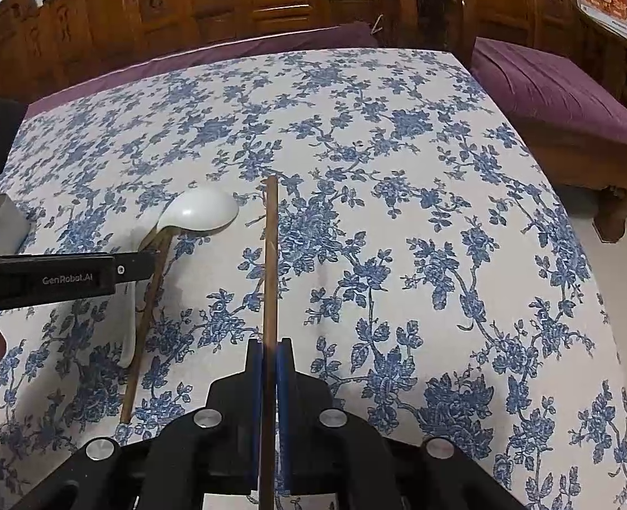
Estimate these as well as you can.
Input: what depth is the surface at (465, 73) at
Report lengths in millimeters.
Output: 453 mm, roughly.
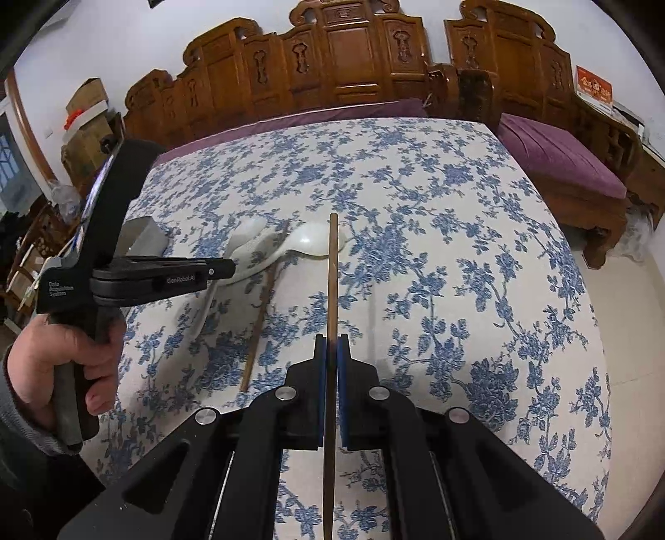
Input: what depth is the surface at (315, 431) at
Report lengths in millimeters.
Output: 66 mm, roughly.
